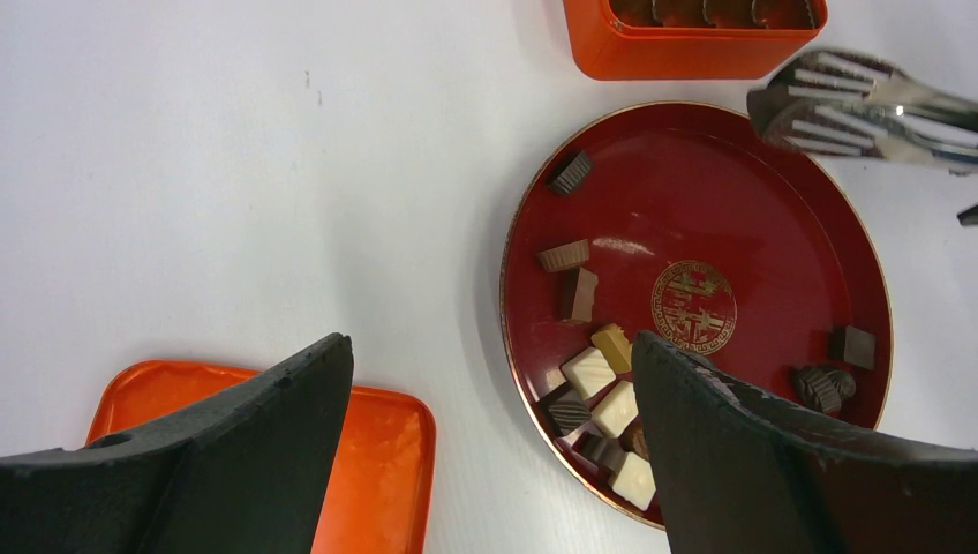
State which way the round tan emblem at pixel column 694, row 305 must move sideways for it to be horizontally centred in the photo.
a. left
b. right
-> a.
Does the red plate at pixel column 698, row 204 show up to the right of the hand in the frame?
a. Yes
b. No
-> a.
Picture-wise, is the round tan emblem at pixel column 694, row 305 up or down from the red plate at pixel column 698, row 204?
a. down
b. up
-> a.
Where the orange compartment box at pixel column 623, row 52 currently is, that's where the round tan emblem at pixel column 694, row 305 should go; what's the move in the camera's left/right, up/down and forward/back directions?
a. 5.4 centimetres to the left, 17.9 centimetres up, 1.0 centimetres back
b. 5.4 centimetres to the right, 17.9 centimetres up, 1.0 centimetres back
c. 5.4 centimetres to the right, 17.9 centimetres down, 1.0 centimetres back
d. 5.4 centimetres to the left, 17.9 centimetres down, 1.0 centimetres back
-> a.
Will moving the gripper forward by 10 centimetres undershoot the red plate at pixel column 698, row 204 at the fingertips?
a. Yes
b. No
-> a.
